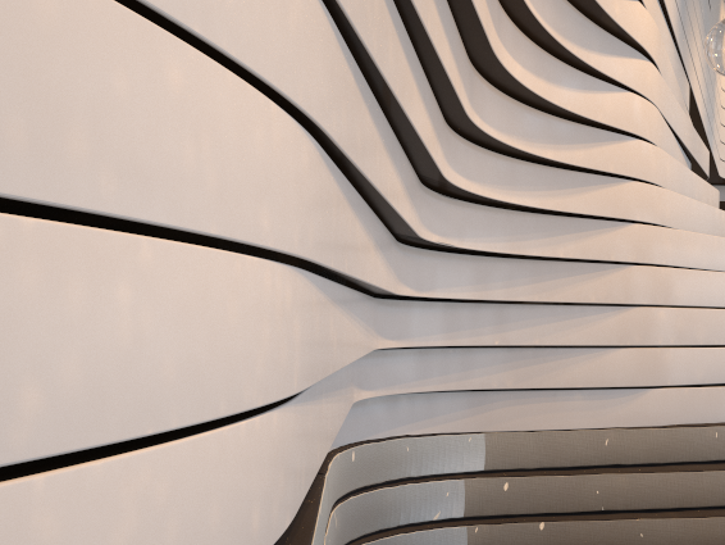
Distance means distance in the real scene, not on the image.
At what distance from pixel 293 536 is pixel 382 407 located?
77.5 inches

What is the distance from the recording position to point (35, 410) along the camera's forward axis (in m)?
0.79

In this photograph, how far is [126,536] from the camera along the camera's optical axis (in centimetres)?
92

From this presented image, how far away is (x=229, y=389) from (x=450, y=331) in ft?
10.6

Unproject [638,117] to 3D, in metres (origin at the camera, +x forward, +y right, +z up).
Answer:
(4.85, 1.18, 0.66)

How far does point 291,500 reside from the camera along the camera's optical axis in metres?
1.53

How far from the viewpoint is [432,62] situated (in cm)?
277

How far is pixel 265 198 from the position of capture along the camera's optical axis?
1.27 metres

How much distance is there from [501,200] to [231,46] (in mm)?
3086

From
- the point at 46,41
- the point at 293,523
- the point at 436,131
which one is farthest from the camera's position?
the point at 436,131

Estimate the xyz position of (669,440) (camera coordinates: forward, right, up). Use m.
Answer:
(4.93, 1.36, -0.74)

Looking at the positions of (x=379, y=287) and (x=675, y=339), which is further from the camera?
(x=675, y=339)

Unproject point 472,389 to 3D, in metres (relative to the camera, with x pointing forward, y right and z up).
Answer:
(4.53, 0.44, -0.47)

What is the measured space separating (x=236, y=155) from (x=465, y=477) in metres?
3.53

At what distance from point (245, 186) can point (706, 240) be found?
15.0 feet

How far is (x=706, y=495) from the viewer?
4.83 m

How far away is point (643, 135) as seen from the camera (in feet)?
16.1

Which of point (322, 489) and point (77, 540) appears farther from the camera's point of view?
point (322, 489)

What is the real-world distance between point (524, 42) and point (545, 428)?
1.69m

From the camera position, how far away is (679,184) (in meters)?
5.54

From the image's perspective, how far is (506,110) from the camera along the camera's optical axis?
3.98m

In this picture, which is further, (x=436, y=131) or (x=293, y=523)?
(x=436, y=131)

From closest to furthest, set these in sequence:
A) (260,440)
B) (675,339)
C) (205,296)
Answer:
(205,296)
(260,440)
(675,339)
